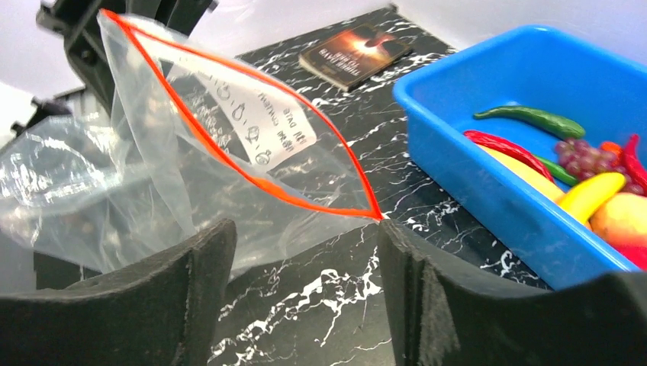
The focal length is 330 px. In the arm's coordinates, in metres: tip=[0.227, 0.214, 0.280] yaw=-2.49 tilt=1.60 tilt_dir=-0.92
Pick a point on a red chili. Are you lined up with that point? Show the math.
Red chili: at (495, 142)
Where the gripper would land, going straight down: below the image
Gap right in the image ≈ 0.259 m
Gap up in the image ≈ 0.283 m
Image right, in the arm's axes = (cos(yaw), sin(yaw)) = (cos(-2.49), sin(-2.49)) = (-0.795, -0.606)
Image up, in the arm's axes = (-sin(yaw), cos(yaw)) = (0.606, -0.795)
Move = gap right × image right + gap up × image up = 0.259 × (-0.795, -0.606) + 0.283 × (0.606, -0.795) = (-0.034, -0.382) m
New position = tip + move = (0.227, 0.214) + (-0.034, -0.382) = (0.193, -0.168) m
Distance to move = √((-0.034)² + (-0.382)²) = 0.384 m
Lined up (within 0.02 m)? 0.384 ≥ 0.02, so no
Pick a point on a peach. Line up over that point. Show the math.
Peach: at (619, 220)
Where the gripper would land, going straight down: below the image
Gap right in the image ≈ 0.333 m
Gap up in the image ≈ 0.122 m
Image right, in the arm's axes = (cos(yaw), sin(yaw)) = (cos(-2.49), sin(-2.49)) = (-0.795, -0.606)
Image up, in the arm's axes = (-sin(yaw), cos(yaw)) = (0.606, -0.795)
Move = gap right × image right + gap up × image up = 0.333 × (-0.795, -0.606) + 0.122 × (0.606, -0.795) = (-0.191, -0.299) m
New position = tip + move = (0.227, 0.214) + (-0.191, -0.299) = (0.036, -0.085) m
Distance to move = √((-0.191)² + (-0.299)²) = 0.355 m
Lined up to begin with (within 0.02 m)? 0.355 ≥ 0.02, so no
